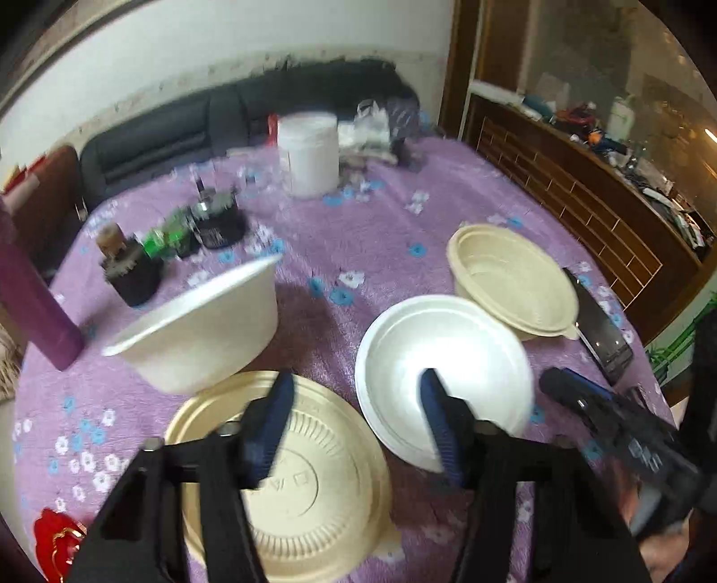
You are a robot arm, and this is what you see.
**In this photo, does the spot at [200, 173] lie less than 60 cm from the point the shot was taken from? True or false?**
True

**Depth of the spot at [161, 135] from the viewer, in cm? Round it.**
88 cm

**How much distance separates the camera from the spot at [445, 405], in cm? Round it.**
9 cm

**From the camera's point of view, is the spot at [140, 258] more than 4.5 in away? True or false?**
True

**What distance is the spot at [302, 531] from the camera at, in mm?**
140 mm

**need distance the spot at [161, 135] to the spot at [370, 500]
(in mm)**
1506 mm

